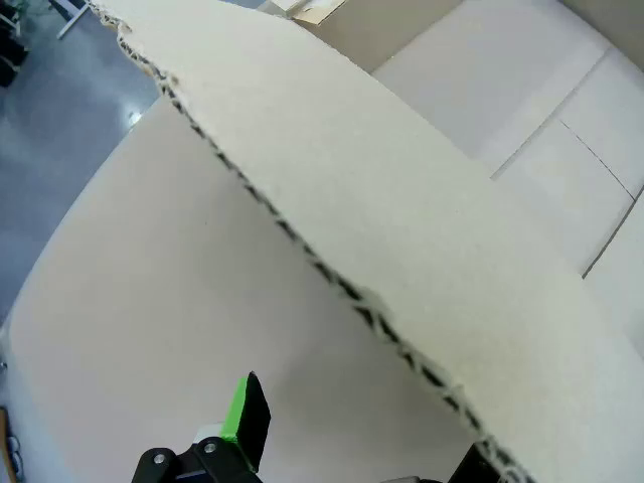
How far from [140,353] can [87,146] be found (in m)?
1.684

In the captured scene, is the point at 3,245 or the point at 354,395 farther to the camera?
the point at 3,245

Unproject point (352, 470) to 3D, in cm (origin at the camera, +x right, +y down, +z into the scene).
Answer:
(2.4, 16.2, 22.9)

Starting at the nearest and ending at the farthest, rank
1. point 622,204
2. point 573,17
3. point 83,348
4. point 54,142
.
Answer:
point 622,204, point 573,17, point 83,348, point 54,142

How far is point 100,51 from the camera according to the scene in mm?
1613

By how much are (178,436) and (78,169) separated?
5.650 ft

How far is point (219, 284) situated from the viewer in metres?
0.270

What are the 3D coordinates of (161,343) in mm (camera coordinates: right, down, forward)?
(-131, 81, 277)

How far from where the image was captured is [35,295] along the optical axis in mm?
329

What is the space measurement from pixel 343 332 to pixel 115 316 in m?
0.208

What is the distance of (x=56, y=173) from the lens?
5.075 ft

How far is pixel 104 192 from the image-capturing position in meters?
0.315

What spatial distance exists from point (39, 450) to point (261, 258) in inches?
15.90

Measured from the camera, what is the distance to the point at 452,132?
0.243 m

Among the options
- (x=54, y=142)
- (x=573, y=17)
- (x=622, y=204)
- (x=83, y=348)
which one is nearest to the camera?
(x=622, y=204)

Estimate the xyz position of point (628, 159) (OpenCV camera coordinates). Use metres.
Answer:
(0.242, -0.068, 0.205)

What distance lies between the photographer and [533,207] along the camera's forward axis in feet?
0.729

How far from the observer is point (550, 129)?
0.224 metres

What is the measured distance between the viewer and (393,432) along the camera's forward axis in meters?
0.226

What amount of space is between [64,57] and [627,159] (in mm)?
2678

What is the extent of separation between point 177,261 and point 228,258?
0.158 ft

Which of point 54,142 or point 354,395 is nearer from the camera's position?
point 354,395

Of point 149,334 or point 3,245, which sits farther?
point 3,245
